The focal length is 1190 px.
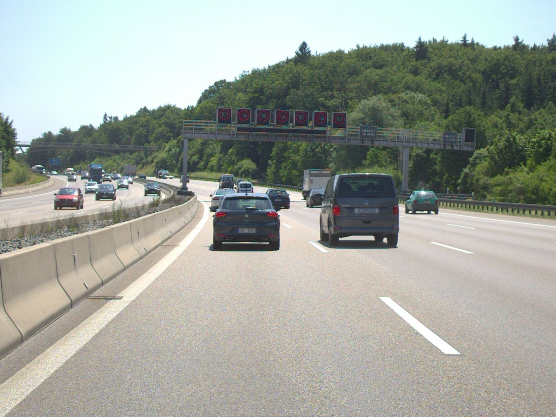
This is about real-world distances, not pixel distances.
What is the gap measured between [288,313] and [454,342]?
3.12 meters

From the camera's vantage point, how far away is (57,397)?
863cm

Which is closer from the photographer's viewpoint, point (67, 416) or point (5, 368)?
point (67, 416)

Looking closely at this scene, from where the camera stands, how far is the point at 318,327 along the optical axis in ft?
43.0

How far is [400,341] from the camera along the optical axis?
39.5 ft

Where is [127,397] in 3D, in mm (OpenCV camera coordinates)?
(-1098, 1370, 8714)

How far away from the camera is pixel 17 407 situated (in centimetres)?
829

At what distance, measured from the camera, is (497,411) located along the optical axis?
820 cm

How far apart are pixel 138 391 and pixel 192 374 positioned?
0.92 m

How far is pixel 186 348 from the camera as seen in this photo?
11.3 meters

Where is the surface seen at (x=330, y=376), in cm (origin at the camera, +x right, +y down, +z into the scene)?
(42, 134, 962)

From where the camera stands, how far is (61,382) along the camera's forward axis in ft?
30.4

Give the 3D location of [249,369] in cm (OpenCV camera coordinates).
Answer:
(-24, 136, 1010)

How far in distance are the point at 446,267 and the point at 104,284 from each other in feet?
27.0

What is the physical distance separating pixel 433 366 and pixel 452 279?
10118mm

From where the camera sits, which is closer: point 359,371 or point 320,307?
point 359,371

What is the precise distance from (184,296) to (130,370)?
6.70m

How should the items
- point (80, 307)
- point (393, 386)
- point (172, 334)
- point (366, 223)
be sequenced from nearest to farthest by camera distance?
point (393, 386)
point (172, 334)
point (80, 307)
point (366, 223)

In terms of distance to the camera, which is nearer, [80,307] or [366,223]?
[80,307]

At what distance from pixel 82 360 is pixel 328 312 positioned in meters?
4.89

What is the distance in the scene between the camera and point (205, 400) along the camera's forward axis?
338 inches

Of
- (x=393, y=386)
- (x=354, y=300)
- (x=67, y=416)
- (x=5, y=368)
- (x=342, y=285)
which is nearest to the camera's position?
(x=67, y=416)

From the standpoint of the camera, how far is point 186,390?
29.6 ft
